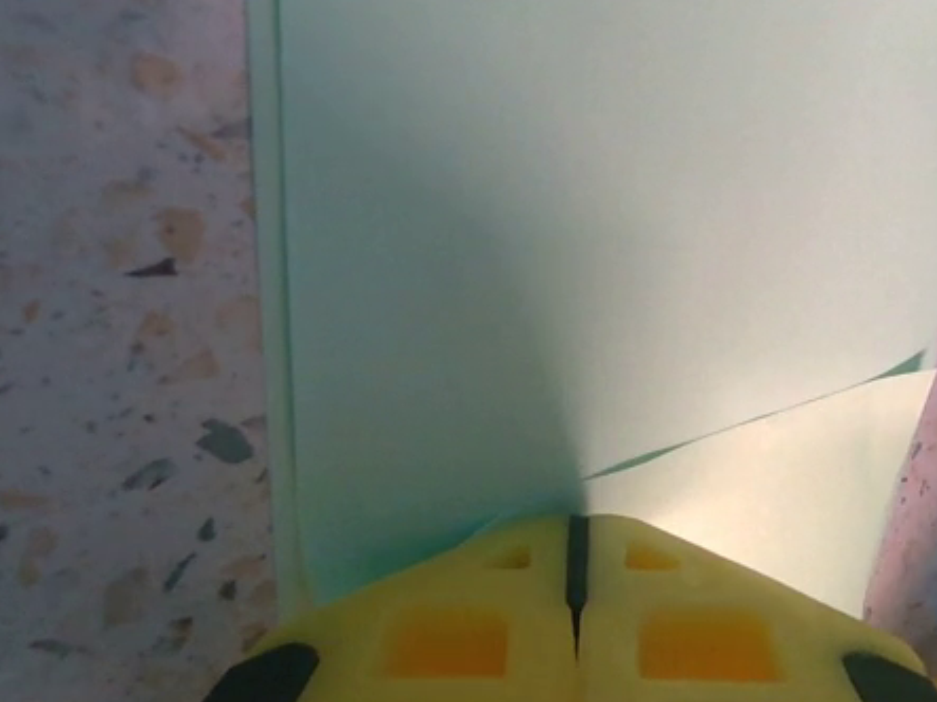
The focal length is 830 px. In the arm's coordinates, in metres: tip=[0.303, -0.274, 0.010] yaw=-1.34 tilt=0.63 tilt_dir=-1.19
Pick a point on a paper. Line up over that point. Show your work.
Paper: at (631, 66)
Spot straight below the gripper: (567, 546)
Error right in the picture: about 0.007 m
Error up in the picture: about 0.054 m
Picture right, in the arm's axes = (cos(yaw), sin(yaw)) = (cos(-1.34), sin(-1.34)) = (0.229, -0.973)
Picture up, in the arm's axes = (-sin(yaw), cos(yaw)) = (0.973, 0.229)
Move = error right * picture right + error up * picture up = 0.007 * (0.229, -0.973) + 0.054 * (0.973, 0.229) = (0.054, 0.006) m
New position = tip + move = (0.303, -0.274) + (0.054, 0.006) = (0.357, -0.268) m
Distance to move = sqrt(0.054^2 + 0.006^2) = 0.054 m
Lined up before the move (within 0.02 m)? 0.054 >= 0.02, so no
